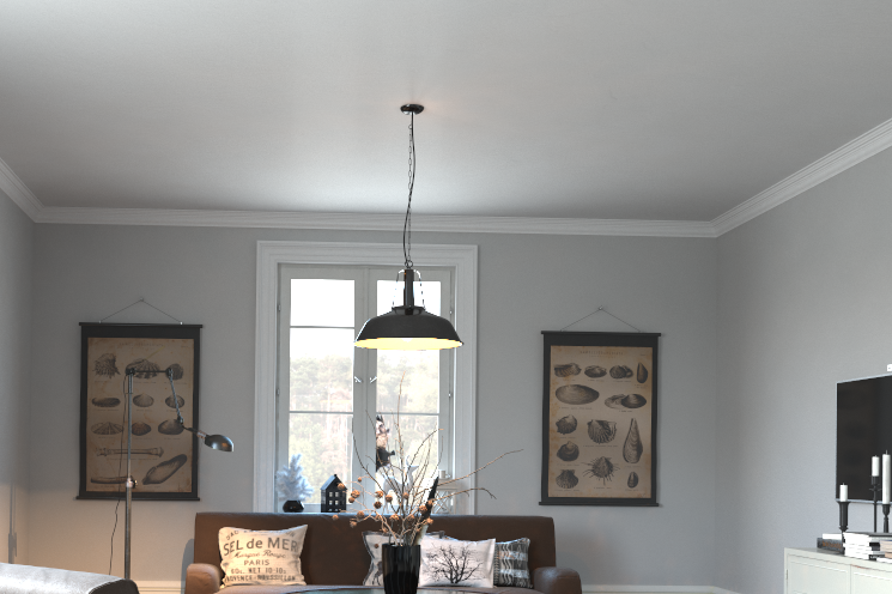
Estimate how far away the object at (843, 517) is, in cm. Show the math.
Edge pixels: (843, 482), (843, 550)
True size ~ 29.4 cm
Apparent size = 550 - 482 = 68 px
Focal length ~ 1060 px
Distance = focal length * true size / apparent size = 1060 * 29.4 / 68 = 458.3 cm
